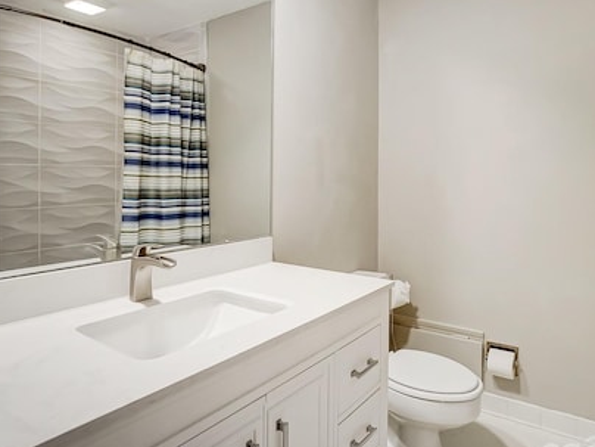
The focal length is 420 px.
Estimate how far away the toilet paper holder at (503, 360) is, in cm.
212.3
